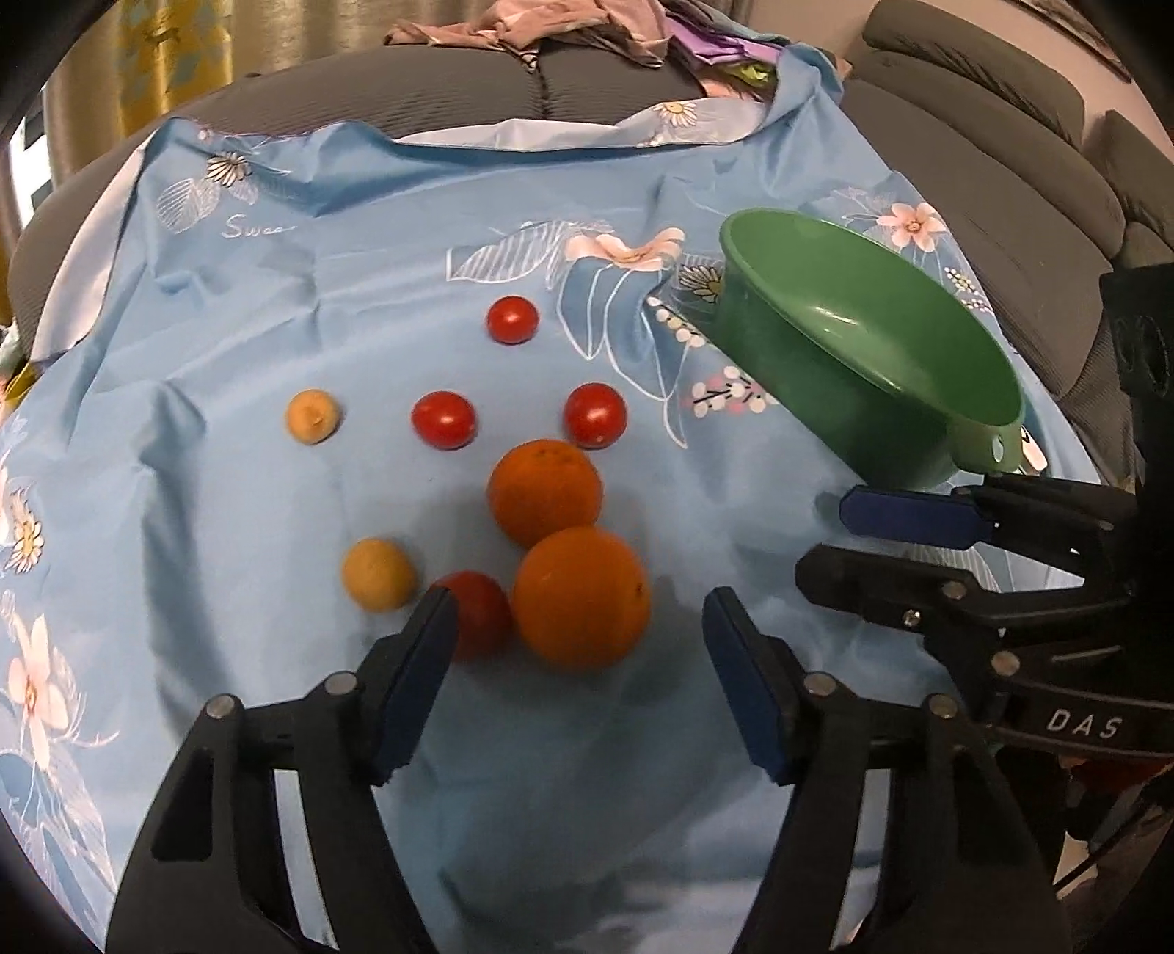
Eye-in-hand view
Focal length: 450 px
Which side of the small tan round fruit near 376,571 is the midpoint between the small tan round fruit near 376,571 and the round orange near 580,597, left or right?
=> right
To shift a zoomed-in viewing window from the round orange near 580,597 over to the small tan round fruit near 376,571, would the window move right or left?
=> left
